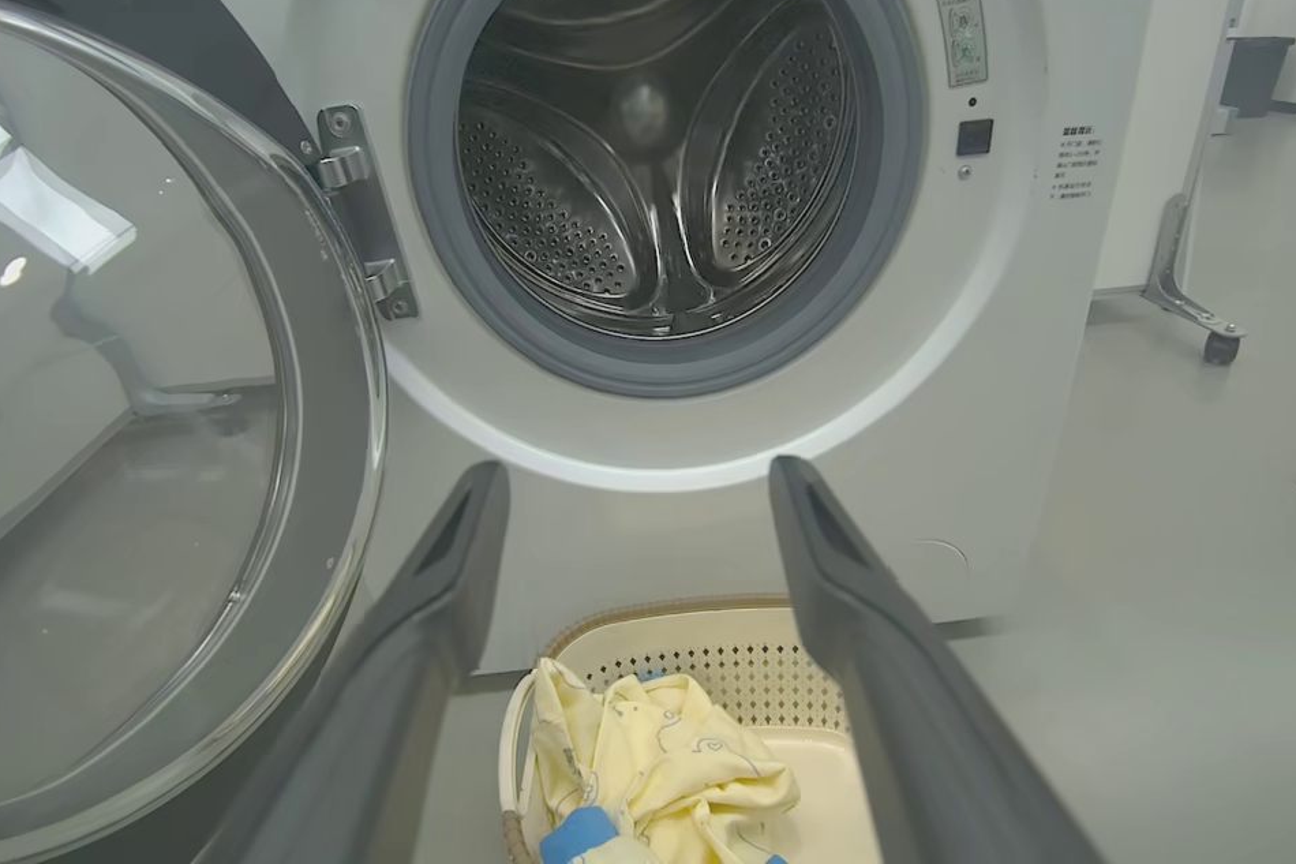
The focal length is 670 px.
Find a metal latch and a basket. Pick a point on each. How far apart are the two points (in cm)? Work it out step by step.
Metal latch: at (344, 169), depth ≈ 40.9 cm
Basket: at (726, 643), depth ≈ 53.1 cm
Difference in the image plane ≈ 41.8 cm
Depth difference = 53.1 - 40.9 = 12.2 cm
Total distance = √(difference in the image plane² + depth difference²) = √(41.8² + 12.2²) = 43.5 cm
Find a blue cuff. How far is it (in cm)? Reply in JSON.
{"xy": [580, 825], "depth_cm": 39.9}
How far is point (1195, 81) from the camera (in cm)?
95.0
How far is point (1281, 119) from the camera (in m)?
2.468
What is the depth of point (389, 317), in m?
0.468
